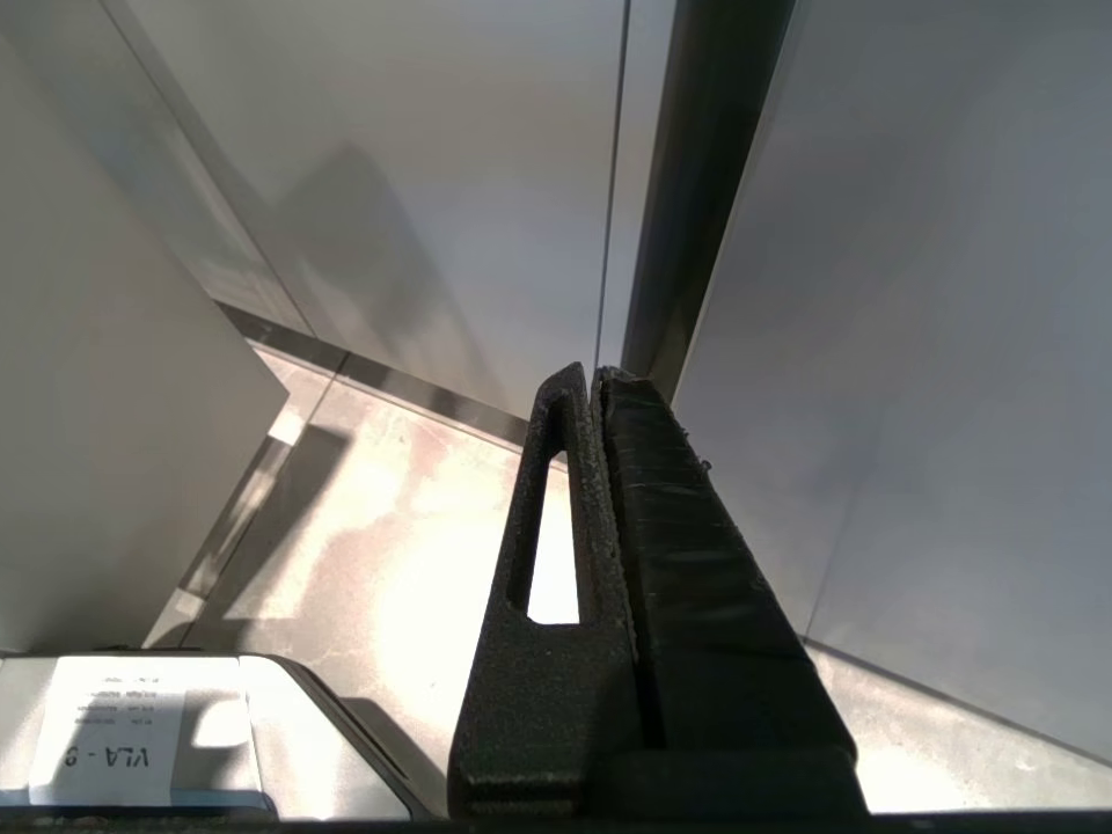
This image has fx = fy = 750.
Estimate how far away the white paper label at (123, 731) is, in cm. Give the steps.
Actual size ≈ 10.2 cm
Opposite edges: (41, 729), (179, 734)
Size in the image = √((179 − 41)² + (734 − 729)²) = 138 px
Depth = focal length × actual size / size in the image = 750 × 10.2 / 138 = 55.4 cm
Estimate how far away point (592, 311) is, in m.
0.508
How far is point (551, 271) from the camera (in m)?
0.483
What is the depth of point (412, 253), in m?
0.540
